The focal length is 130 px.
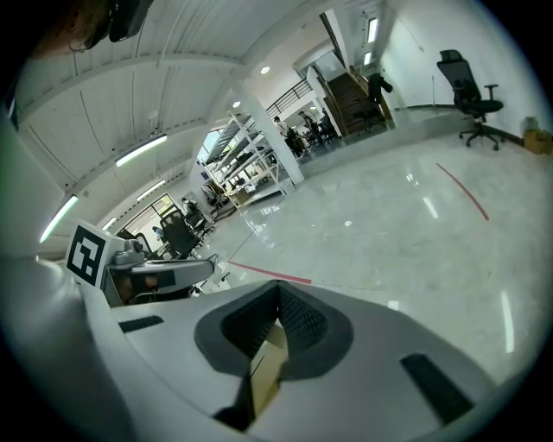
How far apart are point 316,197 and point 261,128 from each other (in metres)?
1.90

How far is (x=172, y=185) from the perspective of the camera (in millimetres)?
4663

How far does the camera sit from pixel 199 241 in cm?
188.4

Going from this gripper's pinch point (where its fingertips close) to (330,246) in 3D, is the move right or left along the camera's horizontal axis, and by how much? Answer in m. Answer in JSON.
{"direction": "right", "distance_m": 0.395}

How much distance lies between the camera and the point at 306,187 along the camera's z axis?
7.525 ft

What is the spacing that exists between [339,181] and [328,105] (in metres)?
2.95

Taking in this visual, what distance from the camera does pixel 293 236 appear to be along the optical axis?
1.28 m

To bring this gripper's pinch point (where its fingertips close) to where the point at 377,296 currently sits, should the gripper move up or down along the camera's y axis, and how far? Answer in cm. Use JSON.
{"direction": "down", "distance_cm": 30.9}

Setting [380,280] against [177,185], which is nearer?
[380,280]

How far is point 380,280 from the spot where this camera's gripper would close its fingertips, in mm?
707

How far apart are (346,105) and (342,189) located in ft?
14.76

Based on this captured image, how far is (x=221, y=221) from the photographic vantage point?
451.4 centimetres

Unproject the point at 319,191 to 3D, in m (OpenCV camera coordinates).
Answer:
(0.611, -0.402, 1.837)

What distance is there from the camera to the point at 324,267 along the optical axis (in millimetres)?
792

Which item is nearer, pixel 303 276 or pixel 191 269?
pixel 191 269

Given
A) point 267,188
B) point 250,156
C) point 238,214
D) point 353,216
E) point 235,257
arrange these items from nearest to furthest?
point 353,216 → point 235,257 → point 250,156 → point 267,188 → point 238,214

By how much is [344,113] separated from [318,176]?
3530 millimetres

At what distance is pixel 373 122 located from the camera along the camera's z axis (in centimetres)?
197.8

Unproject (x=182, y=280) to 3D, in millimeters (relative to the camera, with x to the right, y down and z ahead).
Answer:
(-116, 75, 131)

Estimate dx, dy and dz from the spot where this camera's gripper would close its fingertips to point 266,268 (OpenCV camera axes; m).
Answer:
(-0.088, 0.390, 0.999)

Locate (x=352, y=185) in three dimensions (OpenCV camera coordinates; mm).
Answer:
(903, -402, 1413)

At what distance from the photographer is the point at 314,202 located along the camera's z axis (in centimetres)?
163.1

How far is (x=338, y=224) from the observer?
1041mm

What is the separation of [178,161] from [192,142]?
93.5cm

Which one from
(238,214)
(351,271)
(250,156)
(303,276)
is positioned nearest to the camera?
(351,271)

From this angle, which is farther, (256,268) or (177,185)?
(177,185)

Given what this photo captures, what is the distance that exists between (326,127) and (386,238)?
495.9cm
